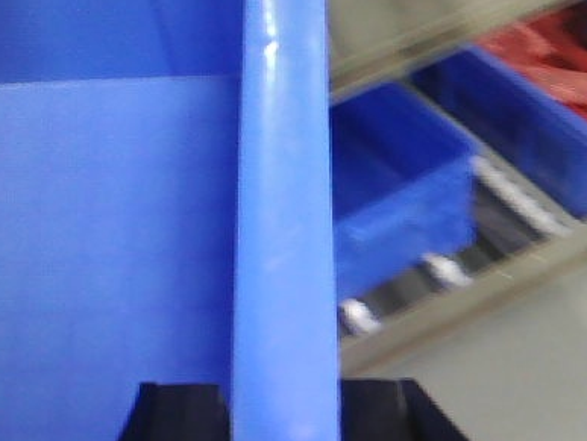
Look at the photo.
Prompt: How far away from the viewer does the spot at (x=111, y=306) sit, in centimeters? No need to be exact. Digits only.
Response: 29

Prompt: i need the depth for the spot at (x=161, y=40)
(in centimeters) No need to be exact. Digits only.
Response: 31

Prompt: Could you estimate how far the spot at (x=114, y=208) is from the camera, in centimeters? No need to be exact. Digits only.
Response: 30

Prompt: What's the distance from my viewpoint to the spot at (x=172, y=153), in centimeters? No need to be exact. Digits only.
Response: 31

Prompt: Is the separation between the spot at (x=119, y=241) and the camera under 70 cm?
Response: Yes

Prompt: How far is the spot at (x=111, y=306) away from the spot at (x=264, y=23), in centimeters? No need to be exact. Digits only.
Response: 19

